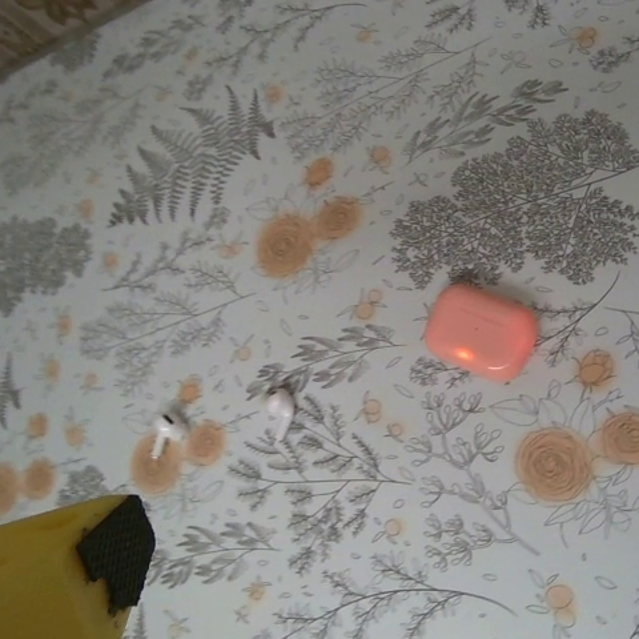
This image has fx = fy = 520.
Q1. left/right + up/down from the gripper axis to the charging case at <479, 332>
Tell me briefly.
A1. Move the gripper 0.044 m right and 0.053 m down.

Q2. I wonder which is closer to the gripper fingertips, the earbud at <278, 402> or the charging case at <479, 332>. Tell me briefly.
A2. The charging case — that one's closer.

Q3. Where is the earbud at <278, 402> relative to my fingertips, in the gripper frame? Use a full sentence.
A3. The gripper should go 0.074 m left, 0.110 m down and 0.199 m forward.

